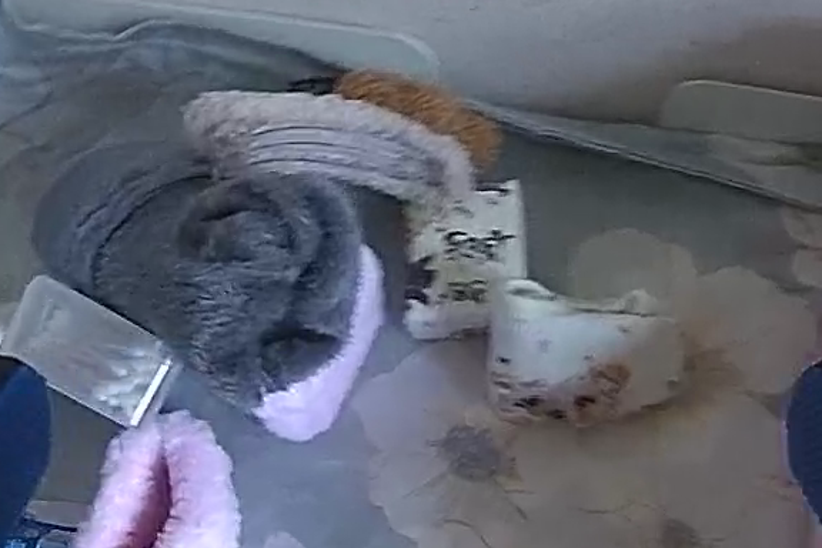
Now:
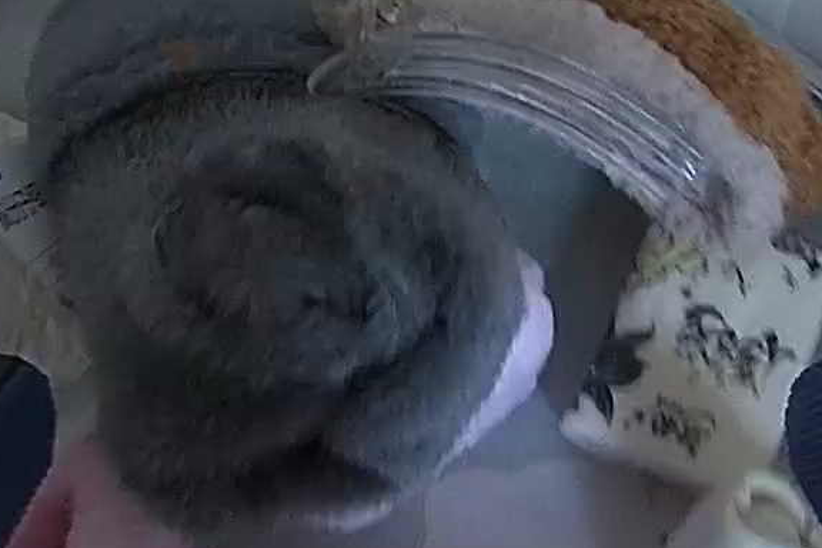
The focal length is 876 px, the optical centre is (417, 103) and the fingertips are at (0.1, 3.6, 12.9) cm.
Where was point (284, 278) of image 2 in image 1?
[253, 238]
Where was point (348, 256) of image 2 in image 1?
[280, 216]
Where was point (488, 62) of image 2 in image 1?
[295, 141]
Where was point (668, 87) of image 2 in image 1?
[386, 122]
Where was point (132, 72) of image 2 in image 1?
[119, 201]
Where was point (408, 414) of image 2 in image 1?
[329, 284]
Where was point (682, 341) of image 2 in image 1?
[449, 253]
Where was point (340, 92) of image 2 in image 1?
[231, 174]
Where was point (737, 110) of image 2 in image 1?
[424, 121]
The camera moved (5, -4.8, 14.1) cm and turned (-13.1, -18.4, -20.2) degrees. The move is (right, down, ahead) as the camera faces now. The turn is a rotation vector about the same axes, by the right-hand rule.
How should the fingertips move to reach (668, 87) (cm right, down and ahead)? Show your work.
Same point in image 1: (386, 122)
Lens distortion: small
Corrected for the turn = (386, 122) rotated by (13.1, 18.4, 20.2) degrees = (704, -43)
Disparity in y = -43 − 87 = -130 px
Pixels from centre = -43 − 103 = -146 px
Depth = (focal length × move down − pixels from centre × move ahead) / disparity = (876 × (-4.8) − (-146) × 14.1) / (-130) = (-4204.8 − (-2058.6)) / (-130) = -2146.2 / (-130) = 16.5 cm
Right of the camera ≈ 4.9 cm
Down from the camera ≈ -0.3 cm
Offset = (right, down, depth) − fingertips = (4.9, -0.3, 16.5) − (0.1, 3.6, 12.9) = (4.8, -3.9, 3.6) cm
Between the fingers? no
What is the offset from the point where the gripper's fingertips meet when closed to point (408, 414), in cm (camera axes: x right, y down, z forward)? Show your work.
Same point in image 1: (329, 284)
Lens distortion: small
Corrected for the turn = (329, 284) rotated by (13.1, 18.4, 20.2) degrees = (586, 93)
Disparity in y = 93 − 414 = -321 px
Pixels from centre = 93 − 103 = -10 px
Depth = (focal length × move down − pixels from centre × move ahead) / disparity = (876 × (-4.8) − (-10) × 14.1) / (-321) = (-4204.8 − (-141)) / (-321) = -4063.8 / (-321) = 12.7 cm
Right of the camera ≈ -0.1 cm
Down from the camera ≈ 4.7 cm
Offset = (right, down, depth) − fingertips = (-0.1, 4.7, 12.7) − (0.1, 3.6, 12.9) = (-0.2, 1.1, -0.2) cm
Between the fingers? yes
